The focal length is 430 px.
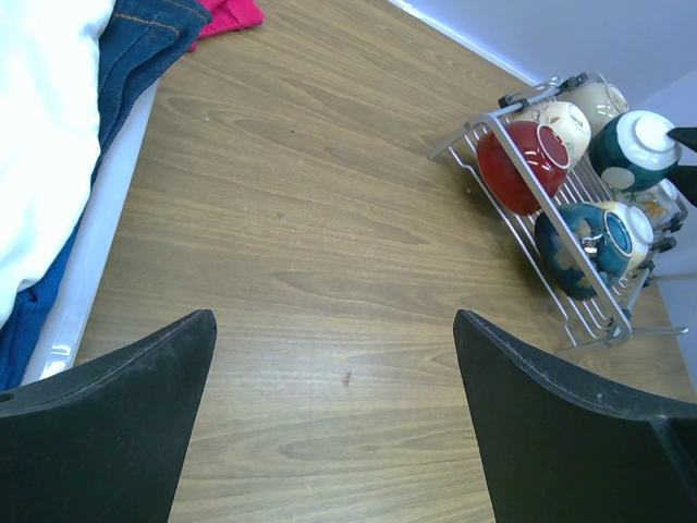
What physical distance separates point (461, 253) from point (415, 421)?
0.675ft

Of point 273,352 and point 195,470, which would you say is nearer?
point 195,470

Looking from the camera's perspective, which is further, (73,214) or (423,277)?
(423,277)

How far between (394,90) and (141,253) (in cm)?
38.1

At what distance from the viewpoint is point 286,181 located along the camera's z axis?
0.399 m

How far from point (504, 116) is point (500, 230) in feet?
0.488

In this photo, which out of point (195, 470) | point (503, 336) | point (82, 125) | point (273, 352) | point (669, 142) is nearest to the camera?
point (503, 336)

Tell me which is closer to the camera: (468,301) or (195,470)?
(195,470)

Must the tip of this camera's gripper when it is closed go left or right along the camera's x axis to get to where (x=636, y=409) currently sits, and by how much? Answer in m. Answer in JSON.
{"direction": "right", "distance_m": 0.050}

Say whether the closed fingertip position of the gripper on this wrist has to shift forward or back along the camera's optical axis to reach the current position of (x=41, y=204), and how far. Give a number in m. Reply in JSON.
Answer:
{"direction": "forward", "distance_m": 0.026}

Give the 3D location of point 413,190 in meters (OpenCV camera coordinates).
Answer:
(0.071, -0.088, 0.492)

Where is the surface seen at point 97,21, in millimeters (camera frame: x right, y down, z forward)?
(-133, -129, 221)

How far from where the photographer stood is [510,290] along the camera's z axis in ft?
1.719

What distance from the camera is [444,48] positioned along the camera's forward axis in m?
0.655

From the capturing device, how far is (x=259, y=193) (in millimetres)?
378

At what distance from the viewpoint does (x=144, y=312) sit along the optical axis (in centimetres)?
29.3

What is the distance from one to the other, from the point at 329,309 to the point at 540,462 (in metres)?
0.296

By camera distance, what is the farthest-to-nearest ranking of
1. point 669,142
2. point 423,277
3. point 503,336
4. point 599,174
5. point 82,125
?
point 599,174 → point 669,142 → point 423,277 → point 82,125 → point 503,336

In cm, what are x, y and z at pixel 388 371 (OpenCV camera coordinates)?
(3.3, 9.4, 38.5)

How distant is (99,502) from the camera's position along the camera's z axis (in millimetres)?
83

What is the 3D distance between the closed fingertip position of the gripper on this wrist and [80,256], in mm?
124

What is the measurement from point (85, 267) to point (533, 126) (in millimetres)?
461

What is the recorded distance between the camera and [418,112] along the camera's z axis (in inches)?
21.79

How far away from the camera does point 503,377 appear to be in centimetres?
10.3

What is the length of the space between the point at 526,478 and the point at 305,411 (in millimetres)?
259

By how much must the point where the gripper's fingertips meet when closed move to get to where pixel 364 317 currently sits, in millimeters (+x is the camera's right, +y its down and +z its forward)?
(18, 28, 243)

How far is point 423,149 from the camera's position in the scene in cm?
53.0
